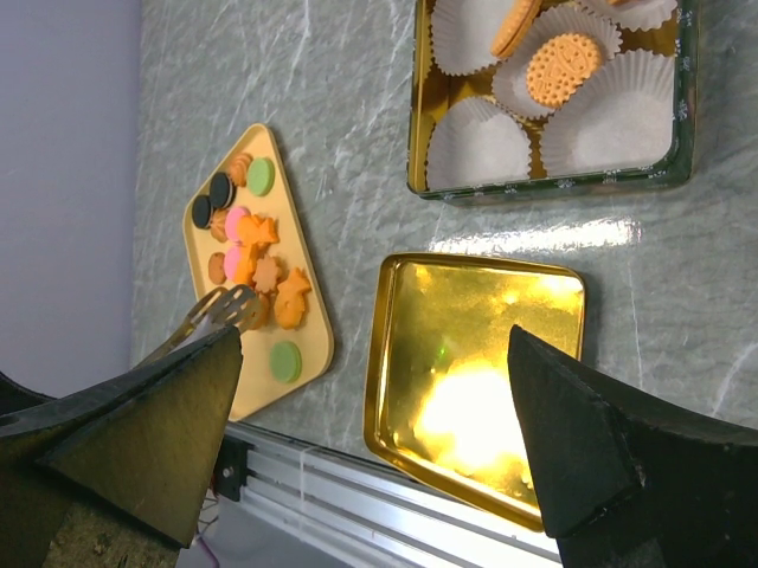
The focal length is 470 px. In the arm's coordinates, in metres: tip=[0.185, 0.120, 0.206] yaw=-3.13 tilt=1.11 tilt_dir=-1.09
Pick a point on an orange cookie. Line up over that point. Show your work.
Orange cookie: pixel (570, 58)
Spot straight below the gripper: (593, 322)
Gap right in the picture ≈ -0.005 m
Gap up in the picture ≈ 0.169 m
Picture right, in the arm's axes = (cos(yaw), sin(yaw)) = (cos(-3.13), sin(-3.13)) = (-1.000, -0.012)
Picture up, in the arm's axes = (-sin(yaw), cos(yaw)) = (0.012, -1.000)
Move = gap right * picture right + gap up * picture up = -0.005 * (-1.000, -0.012) + 0.169 * (0.012, -1.000) = (0.007, -0.169) m
Goal = tip + move = (0.185, 0.120) + (0.007, -0.169) = (0.192, -0.049) m
Distance to move = sqrt(0.007^2 + (-0.169)^2) = 0.169 m
Lined up before the move (within 0.02 m)? 0.169 >= 0.02, so no
